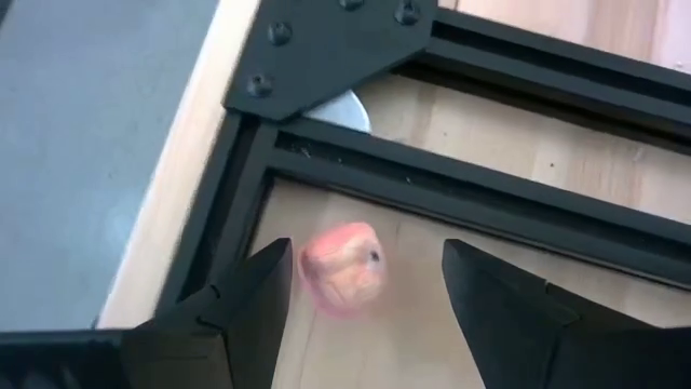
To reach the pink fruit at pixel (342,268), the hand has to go left.
